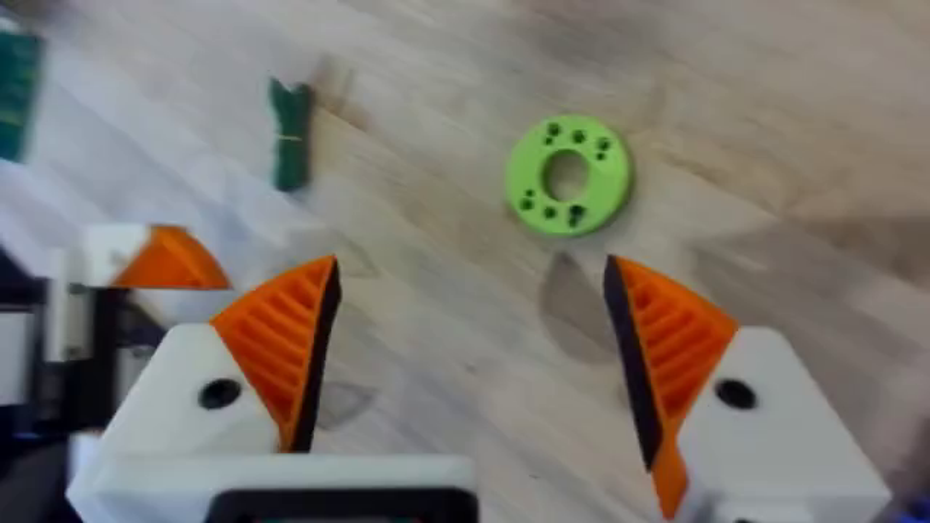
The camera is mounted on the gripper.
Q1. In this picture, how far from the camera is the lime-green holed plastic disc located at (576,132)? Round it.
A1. 15 inches.

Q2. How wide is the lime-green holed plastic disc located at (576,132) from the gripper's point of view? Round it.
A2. 4 inches.

